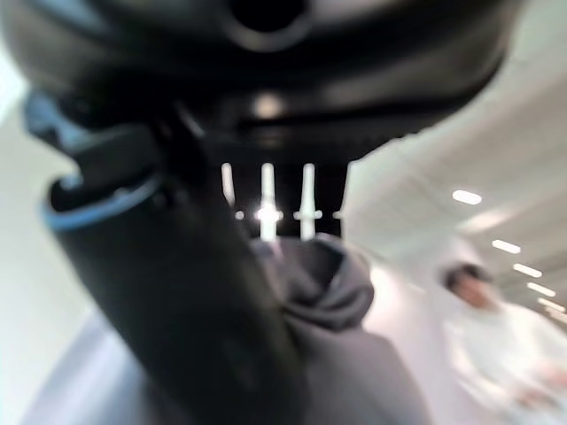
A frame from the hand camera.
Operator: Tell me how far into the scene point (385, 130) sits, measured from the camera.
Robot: About 6.6 cm.
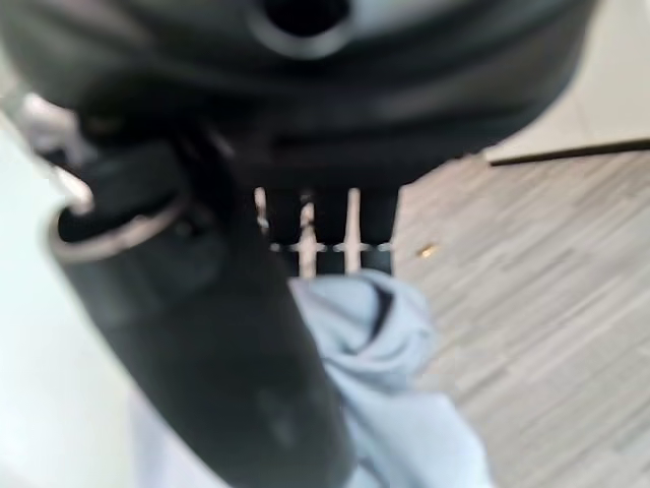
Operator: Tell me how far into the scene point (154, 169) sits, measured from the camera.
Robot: About 6.1 cm.
